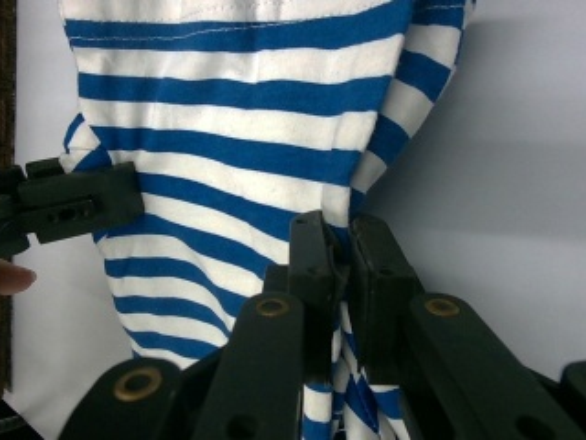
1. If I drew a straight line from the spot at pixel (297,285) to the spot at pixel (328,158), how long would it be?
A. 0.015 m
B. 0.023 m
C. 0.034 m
C
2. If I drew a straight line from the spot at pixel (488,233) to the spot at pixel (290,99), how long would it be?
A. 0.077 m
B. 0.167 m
A
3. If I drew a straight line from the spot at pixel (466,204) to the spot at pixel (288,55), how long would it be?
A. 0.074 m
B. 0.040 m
A
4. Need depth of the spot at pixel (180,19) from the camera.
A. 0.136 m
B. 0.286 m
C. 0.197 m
A
